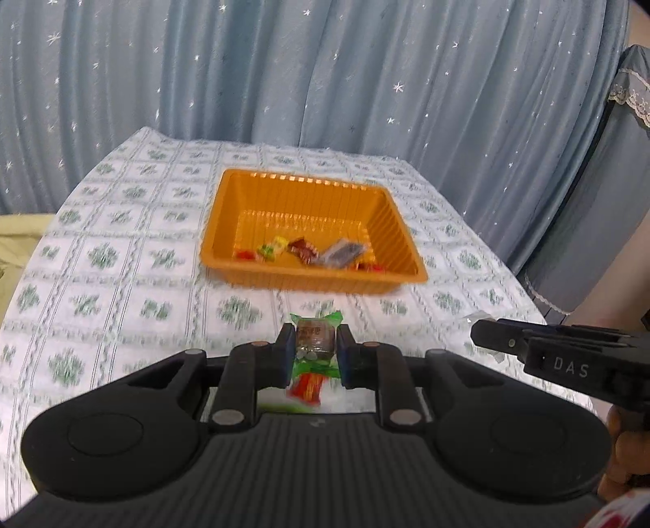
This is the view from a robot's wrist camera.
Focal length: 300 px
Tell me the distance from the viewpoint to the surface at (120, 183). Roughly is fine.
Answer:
Roughly 48 centimetres
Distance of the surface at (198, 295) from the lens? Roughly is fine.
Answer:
Roughly 35 centimetres
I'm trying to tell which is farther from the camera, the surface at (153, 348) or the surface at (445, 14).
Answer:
The surface at (445, 14)
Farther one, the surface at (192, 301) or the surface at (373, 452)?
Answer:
The surface at (192, 301)
